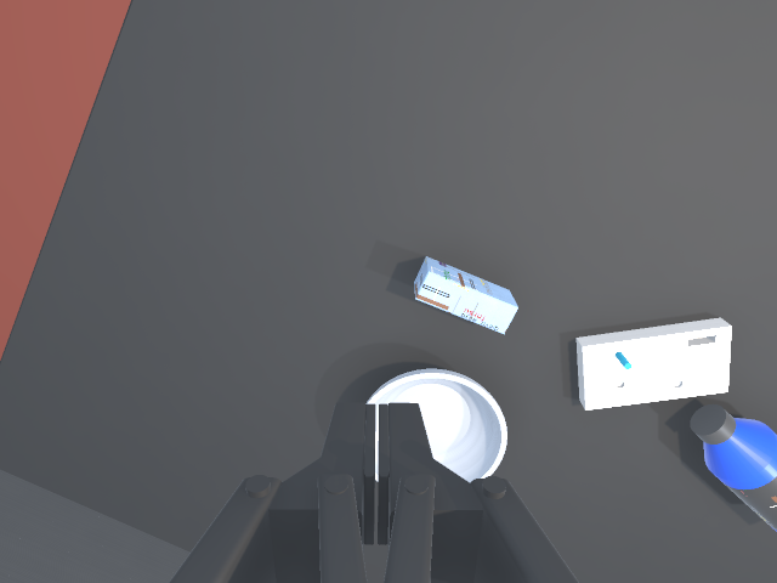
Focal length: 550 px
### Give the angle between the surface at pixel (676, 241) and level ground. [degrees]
0°.

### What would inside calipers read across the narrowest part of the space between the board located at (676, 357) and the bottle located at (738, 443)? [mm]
8 mm.

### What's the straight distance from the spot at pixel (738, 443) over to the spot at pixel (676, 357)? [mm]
82 mm.

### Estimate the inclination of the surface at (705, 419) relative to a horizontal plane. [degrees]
90°.

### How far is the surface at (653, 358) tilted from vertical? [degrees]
90°.

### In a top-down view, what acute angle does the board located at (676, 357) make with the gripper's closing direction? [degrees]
11°.

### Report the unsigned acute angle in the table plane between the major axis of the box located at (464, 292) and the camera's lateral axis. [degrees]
23°.

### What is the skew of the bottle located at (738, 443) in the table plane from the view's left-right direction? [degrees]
42°.

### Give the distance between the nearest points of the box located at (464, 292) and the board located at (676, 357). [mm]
70 mm.

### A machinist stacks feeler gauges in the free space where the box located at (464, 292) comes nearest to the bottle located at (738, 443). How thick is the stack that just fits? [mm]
185 mm.

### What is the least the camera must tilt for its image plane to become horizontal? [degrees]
21°.

